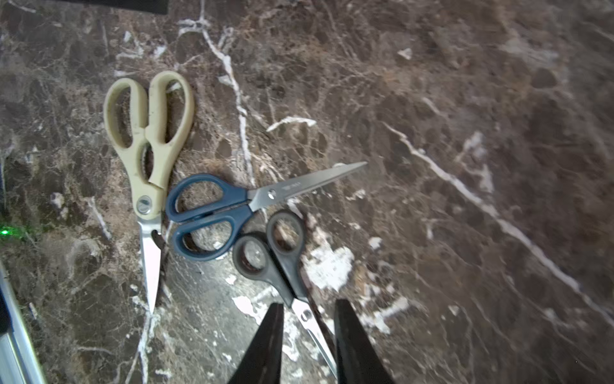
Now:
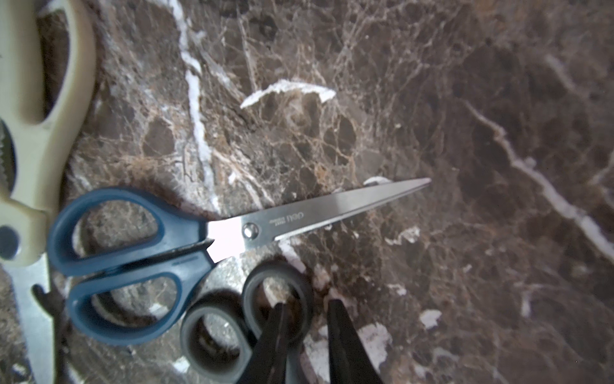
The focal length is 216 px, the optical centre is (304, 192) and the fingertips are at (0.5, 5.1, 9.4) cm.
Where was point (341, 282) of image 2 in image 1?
[322, 223]
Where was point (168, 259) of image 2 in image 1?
[228, 210]
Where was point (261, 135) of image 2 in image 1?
[277, 144]
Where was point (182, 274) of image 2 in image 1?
[235, 218]
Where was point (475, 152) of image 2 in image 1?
[391, 147]
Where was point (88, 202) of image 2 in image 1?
[187, 182]
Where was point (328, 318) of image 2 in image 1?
[316, 245]
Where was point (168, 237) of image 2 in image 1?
[228, 198]
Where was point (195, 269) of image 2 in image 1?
[242, 215]
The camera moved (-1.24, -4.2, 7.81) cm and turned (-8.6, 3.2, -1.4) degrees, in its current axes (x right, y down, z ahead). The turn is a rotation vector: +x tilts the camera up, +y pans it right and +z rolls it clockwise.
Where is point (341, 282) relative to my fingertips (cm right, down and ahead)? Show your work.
In image 1: (322, 223)
Lens distortion: small
Without the rotation = (322, 223) rotated by (8.6, -3.2, 1.4) degrees = (309, 191)
Parallax in y = 191 - 282 = -91 px
Pixels from centre = 191 - 192 = -1 px
Depth = (focal length * move down - pixels from centre * move ahead) / parallax = (216 * (-4.2) - (-1) * 7.81) / (-91) = (-907.2 - (-7.81)) / (-91) = -899.39 / (-91) = 9.9 cm
Right of the camera ~ 1.7 cm
Down from the camera ~ 3.8 cm
Offset = (right, down, depth) - fingertips = (1.7, 3.8, 9.9) - (0.5, 5.1, 9.4) = (1.2, -1.3, 0.5) cm
Between the fingers? maybe
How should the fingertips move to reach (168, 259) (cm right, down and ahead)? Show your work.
In image 1: (228, 210)
Lens distortion: small
Without the rotation = (228, 210) rotated by (8.6, -3.2, 1.4) degrees = (214, 175)
Parallax in y = 175 - 259 = -84 px
Pixels from centre = 175 - 192 = -17 px
Depth = (focal length * move down - pixels from centre * move ahead) / parallax = (216 * (-4.2) - (-17) * 7.81) / (-84) = (-907.2 - (-132.77)) / (-84) = -774.43 / (-84) = 9.2 cm
Right of the camera ~ -5.8 cm
Down from the camera ~ 2.7 cm
Offset = (right, down, depth) - fingertips = (-5.8, 2.7, 9.2) - (0.5, 5.1, 9.4) = (-6.3, -2.4, -0.2) cm
Between the fingers? no
